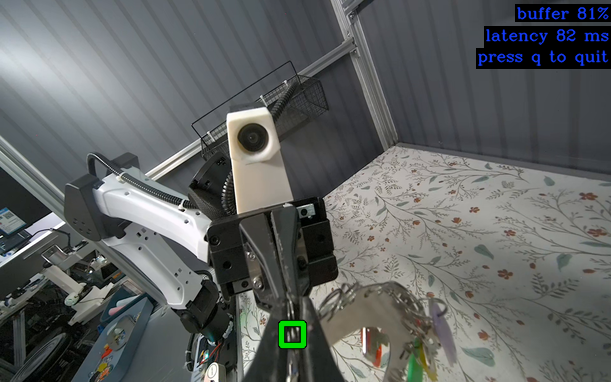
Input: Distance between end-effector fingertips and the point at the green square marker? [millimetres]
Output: 22 mm.
